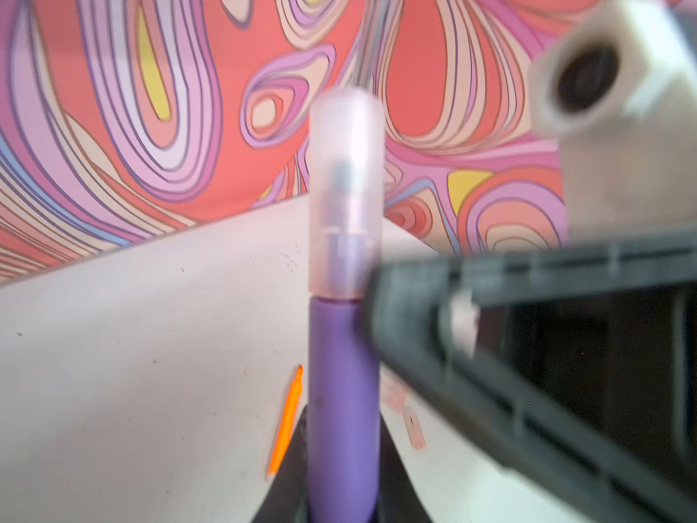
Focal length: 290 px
Please compute the straight-line distance between the pen cap at (345, 190) and the slim purple marker pen at (343, 408). Roughly is fine.
=> About 4 cm.
Please compute the straight-line distance between the surface at (237, 70) and the surface at (86, 228). Roughly is fine.
=> About 35 cm.
Please compute the straight-line distance between the surface at (271, 228) and the surface at (641, 435). Roughly is fine.
=> About 60 cm.
Please compute the straight-line distance between the surface at (303, 71) and the surface at (216, 296). Roughly is fine.
=> About 47 cm.
The surface at (86, 228) vs the slim purple marker pen at (343, 408): is the first one nearer the camera?
=> No.
Tell me if the surface at (641, 435) is nearer to the camera than 10 cm.
=> Yes.
Out of the pen cap at (345, 190) and the surface at (237, 70), which one is the farther away?
=> The surface at (237, 70).
